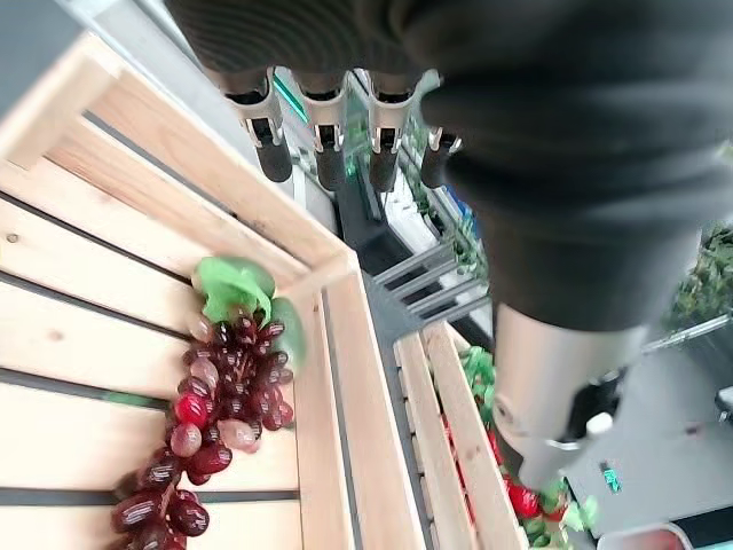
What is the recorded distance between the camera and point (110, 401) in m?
0.244

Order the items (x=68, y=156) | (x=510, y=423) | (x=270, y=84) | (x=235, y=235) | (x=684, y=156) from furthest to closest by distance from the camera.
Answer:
(x=235, y=235), (x=68, y=156), (x=270, y=84), (x=510, y=423), (x=684, y=156)

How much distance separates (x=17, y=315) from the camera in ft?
0.721

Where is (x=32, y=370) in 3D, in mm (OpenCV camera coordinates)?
(-202, 45, 214)

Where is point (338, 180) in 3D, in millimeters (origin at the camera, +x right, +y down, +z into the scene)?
(-19, -61, 190)

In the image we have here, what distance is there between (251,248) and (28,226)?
178mm

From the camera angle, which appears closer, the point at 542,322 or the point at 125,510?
the point at 542,322

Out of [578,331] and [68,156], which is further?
[68,156]

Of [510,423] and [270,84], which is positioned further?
[270,84]

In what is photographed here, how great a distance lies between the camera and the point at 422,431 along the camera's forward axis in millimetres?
603

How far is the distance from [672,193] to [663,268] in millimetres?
14

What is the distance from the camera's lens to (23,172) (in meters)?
0.257

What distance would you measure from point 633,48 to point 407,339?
2.229 ft

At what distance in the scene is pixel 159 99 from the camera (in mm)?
280

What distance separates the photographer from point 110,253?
0.950 ft

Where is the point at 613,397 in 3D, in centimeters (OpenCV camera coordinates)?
(5.4, 2.3, 8.2)

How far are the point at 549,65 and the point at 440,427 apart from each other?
60.4 cm

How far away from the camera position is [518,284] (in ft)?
0.237

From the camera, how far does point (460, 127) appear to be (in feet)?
0.199

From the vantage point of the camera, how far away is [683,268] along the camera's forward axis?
6.3 centimetres

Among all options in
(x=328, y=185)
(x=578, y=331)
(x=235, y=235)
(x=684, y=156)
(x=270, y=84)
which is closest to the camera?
(x=684, y=156)

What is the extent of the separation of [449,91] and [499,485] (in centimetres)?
56.7

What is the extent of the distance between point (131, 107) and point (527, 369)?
1.107ft
